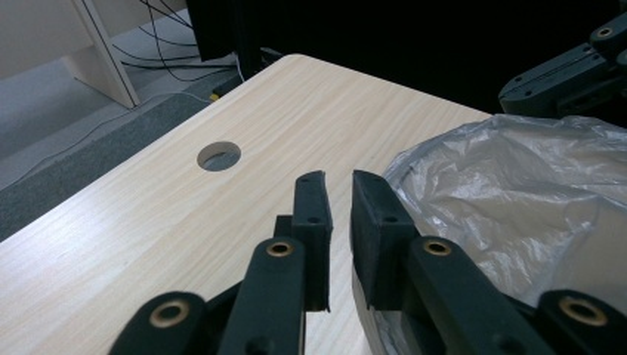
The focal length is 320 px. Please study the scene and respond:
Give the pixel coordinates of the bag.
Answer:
(519,200)

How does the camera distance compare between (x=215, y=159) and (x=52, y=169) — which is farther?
(x=52, y=169)

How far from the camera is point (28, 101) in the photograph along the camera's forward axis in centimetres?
164.5

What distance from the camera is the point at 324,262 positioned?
7.8 centimetres

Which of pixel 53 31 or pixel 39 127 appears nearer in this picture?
pixel 53 31

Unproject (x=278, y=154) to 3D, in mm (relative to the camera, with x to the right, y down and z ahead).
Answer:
(-40, -27, 369)

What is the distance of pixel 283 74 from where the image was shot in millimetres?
489

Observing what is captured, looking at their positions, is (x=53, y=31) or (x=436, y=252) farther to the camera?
(x=53, y=31)

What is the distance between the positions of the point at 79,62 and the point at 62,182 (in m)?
0.720

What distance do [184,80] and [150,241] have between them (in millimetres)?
1659

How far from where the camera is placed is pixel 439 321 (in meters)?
0.052

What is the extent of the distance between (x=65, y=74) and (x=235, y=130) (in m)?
2.011

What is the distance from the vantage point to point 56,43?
123.3cm

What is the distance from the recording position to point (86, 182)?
4.109 feet

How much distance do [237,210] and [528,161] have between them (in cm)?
25.5

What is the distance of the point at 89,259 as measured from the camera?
28.2cm

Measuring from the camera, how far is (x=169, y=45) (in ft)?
6.471

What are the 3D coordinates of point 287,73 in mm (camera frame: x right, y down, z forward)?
(-40, -161, 493)
